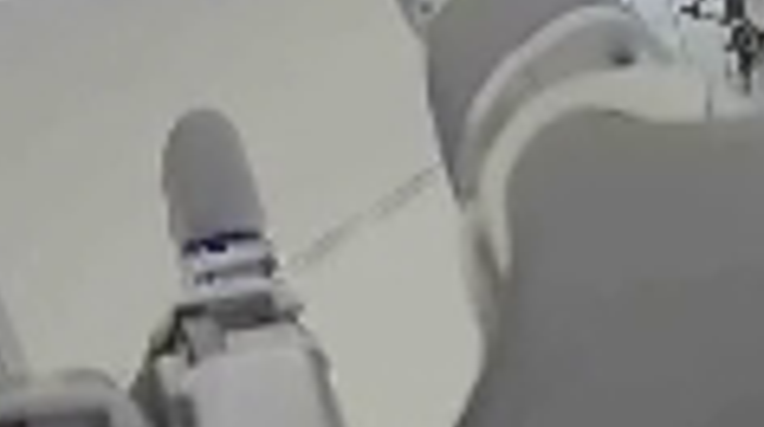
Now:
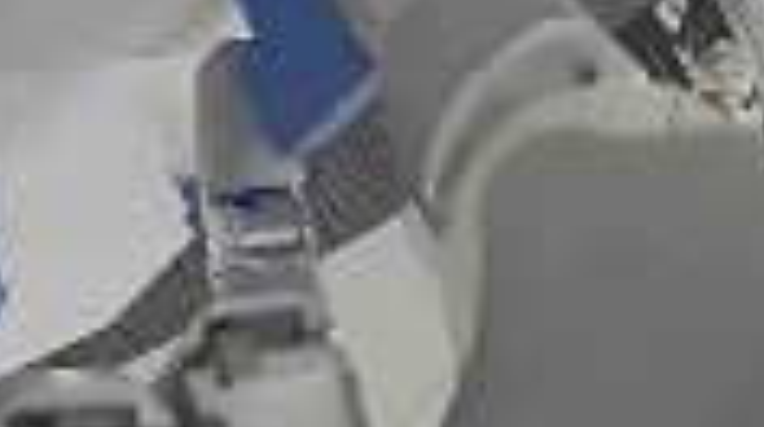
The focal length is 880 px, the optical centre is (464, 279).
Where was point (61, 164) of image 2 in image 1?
out of view
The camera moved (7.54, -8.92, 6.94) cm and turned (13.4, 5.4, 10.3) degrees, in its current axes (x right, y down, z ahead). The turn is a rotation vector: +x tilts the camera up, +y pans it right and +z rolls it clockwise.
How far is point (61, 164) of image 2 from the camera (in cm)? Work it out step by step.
In image 1: out of view, so can't triangulate
Depth: about 17.3 cm
